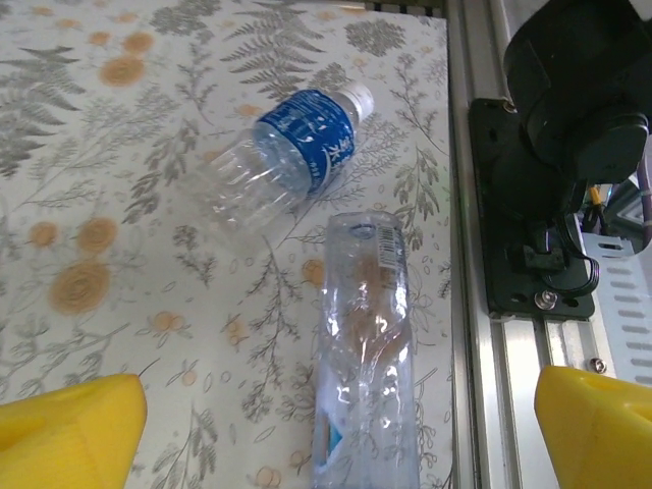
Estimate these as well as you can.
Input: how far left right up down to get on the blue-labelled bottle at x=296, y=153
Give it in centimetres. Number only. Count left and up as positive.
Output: 2.4, 1.2
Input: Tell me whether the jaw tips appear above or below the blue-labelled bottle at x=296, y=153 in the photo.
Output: below
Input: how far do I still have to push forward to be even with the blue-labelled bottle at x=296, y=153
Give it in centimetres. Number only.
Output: 19.1
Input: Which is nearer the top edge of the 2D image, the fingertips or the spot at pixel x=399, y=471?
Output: the fingertips
